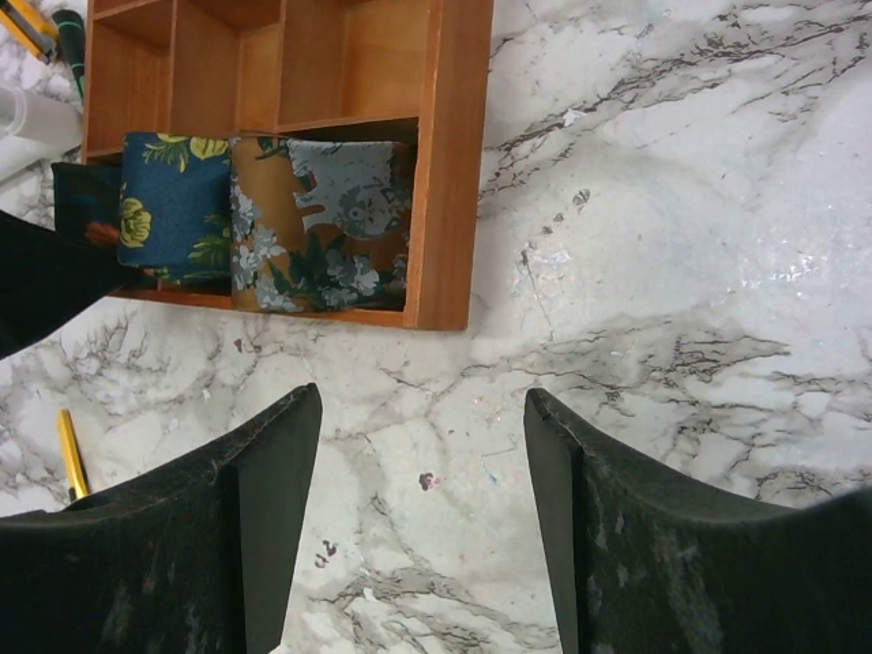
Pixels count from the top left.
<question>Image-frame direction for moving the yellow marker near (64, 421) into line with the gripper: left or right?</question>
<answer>Right.</answer>
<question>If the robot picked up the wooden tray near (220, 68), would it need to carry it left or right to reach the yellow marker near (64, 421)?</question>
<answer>Left.</answer>
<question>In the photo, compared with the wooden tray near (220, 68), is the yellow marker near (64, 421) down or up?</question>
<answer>Down.</answer>
